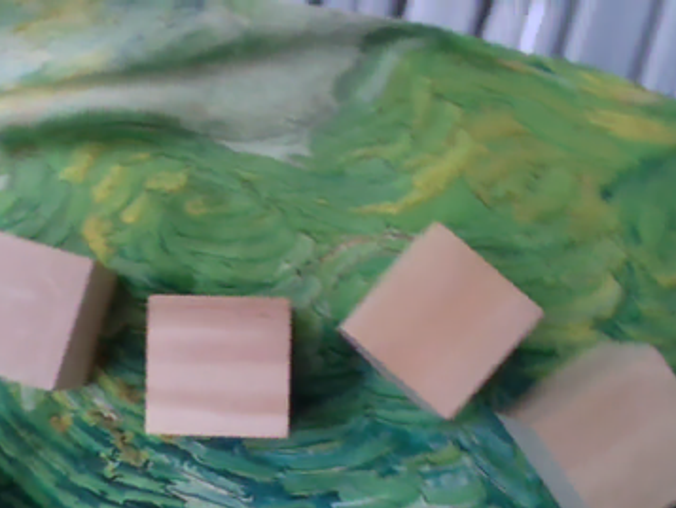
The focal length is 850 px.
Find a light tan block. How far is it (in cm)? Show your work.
Position in the image: (216, 334)
Edge pixels: (148, 364), (288, 368)
Apparent span = √((288 − 148)² + (368 − 364)²) = 140 px
Real span ≈ 5.9 cm
Depth = focal length × real span ÷ apparent span = 850 × 5.9 ÷ 140 = 35.8 cm
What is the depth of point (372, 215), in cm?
41.5
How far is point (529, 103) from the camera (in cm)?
41.2
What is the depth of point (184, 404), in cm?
35.9
